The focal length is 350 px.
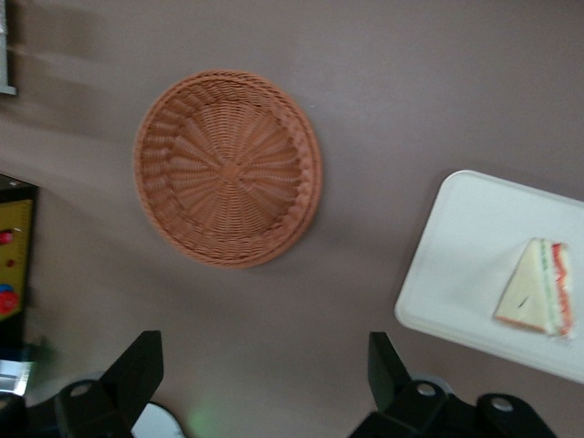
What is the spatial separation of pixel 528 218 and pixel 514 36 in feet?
0.848

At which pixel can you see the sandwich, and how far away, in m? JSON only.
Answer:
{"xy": [537, 292], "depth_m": 0.545}

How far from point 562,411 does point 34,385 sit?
0.995 metres

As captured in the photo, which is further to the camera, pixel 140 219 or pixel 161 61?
pixel 140 219

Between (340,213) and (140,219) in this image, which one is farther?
(140,219)

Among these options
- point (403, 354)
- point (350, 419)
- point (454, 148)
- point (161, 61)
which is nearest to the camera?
point (454, 148)

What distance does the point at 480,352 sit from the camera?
58.0 cm

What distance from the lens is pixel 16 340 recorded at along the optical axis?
716mm

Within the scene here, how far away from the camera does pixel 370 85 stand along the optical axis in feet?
1.717

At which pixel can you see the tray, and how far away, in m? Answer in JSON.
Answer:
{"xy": [474, 265], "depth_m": 0.552}

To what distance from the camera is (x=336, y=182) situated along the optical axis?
0.559m

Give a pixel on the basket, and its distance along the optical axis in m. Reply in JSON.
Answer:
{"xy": [229, 169], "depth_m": 0.565}

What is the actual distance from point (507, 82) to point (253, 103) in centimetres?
36.6

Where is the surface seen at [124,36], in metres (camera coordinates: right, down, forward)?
(-0.272, -0.301, 0.563)

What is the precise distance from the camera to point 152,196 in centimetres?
56.5

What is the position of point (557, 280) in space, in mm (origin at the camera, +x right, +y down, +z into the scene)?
(402, 87, 538)

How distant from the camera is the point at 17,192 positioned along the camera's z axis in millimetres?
600

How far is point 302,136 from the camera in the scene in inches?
20.08

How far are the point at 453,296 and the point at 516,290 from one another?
0.093 m

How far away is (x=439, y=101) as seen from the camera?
51.4 cm
